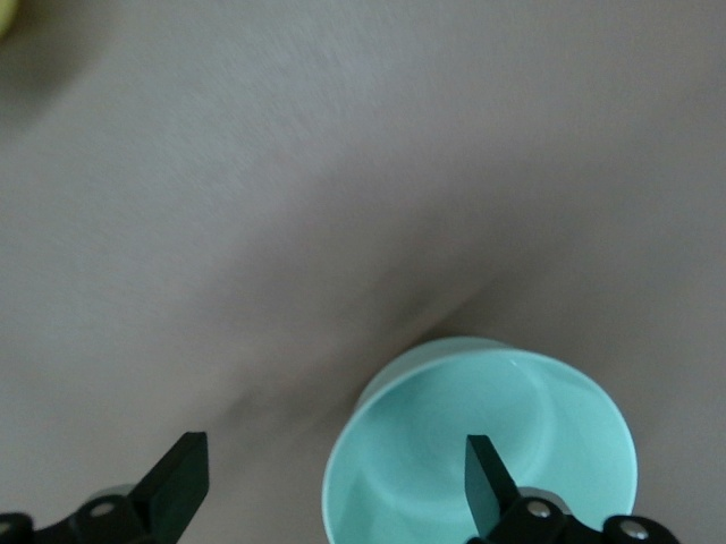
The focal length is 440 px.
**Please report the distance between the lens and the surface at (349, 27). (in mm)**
160

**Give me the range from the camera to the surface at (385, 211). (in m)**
0.177

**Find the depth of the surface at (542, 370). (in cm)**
18.7

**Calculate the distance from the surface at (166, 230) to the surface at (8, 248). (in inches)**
2.5

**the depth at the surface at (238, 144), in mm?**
168

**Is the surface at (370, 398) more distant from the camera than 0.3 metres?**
No.

